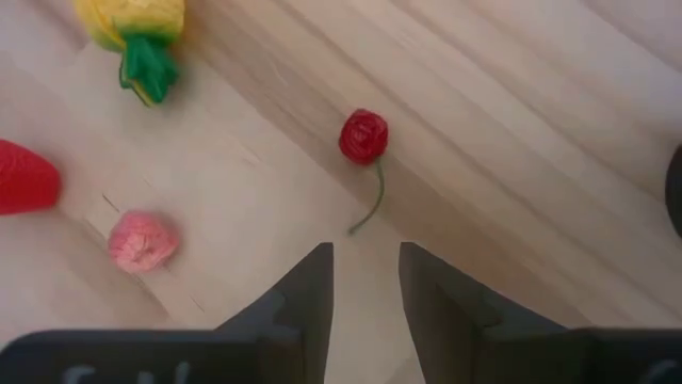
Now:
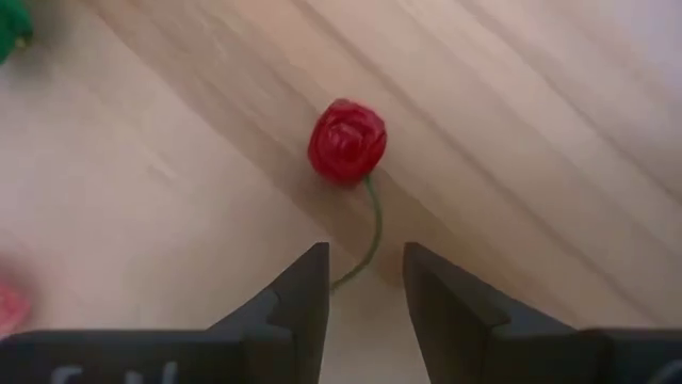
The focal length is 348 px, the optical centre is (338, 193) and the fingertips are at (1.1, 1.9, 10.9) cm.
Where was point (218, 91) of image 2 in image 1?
[283, 108]
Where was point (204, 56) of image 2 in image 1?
[273, 86]
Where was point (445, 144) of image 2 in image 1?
[433, 136]
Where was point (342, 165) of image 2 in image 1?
[360, 151]
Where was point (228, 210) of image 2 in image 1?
[291, 183]
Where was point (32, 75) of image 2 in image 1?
[174, 107]
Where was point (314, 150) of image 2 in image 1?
[343, 142]
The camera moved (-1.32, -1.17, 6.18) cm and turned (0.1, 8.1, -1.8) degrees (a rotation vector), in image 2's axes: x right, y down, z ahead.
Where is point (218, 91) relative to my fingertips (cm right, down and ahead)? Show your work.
In image 1: (283, 108)
Lens distortion: small
Corrected for the turn = (283, 108) rotated by (-0.1, -8.1, 1.8) degrees = (234, 103)
Parallax in x = 234 − 218 = 16 px
Pixels from centre = 234 − 338 = -104 px
Depth = (focal length × move right − pixels from centre × move ahead) ÷ parallax = (348 × (-1.32) − (-104) × 6.18) ÷ 16 = (-459.36 − (-642.72)) ÷ 16 = 183.36 ÷ 16 = 11.5 cm
Right of the camera = (x − centre x) × depth ÷ focal length = (218 − 338) × 11.5 ÷ 348 = -4.0 cm
Down from the camera = (y − centre y) × depth ÷ focal length = (91 − 193) × 11.5 ÷ 348 = -3.4 cm
From the fingertips = (right, down, depth) − fingertips = (-4.0, -3.4, 11.5) − (1.1, 1.9, 10.9) = (-5.1, -5.3, 0.6) cm
Between the fingers? no
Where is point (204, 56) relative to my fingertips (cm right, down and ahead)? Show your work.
In image 1: (273, 86)
Lens distortion: small
Corrected for the turn = (273, 86) rotated by (-0.1, -8.1, 1.8) degrees = (224, 80)
Parallax in y = 80 − 56 = 24 px
Pixels from centre = 80 − 193 = -113 px
Depth = (focal length × move down − pixels from centre × move ahead) ÷ parallax = (348 × (-1.17) − (-113) × 6.18) ÷ 24 = (-407.16 − (-698.34)) ÷ 24 = 291.18 ÷ 24 = 12.1 cm
Right of the camera = (x − centre x) × depth ÷ focal length = (204 − 338) × 12.1 ÷ 348 = -4.7 cm
Down from the camera = (y − centre y) × depth ÷ focal length = (56 − 193) × 12.1 ÷ 348 = -4.8 cm
From the fingertips = (right, down, depth) − fingertips = (-4.7, -4.8, 12.1) − (1.1, 1.9, 10.9) = (-5.8, -6.7, 1.2) cm
Between the fingers? no
